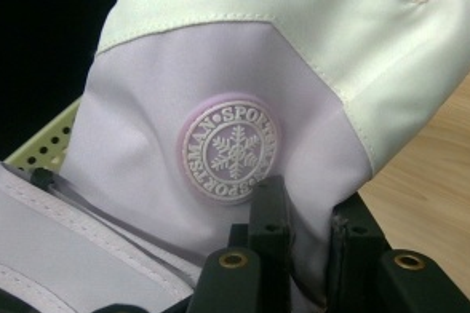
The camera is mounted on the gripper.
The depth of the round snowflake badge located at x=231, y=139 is 9.5 centimetres.
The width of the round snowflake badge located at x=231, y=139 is 2.9 centimetres.
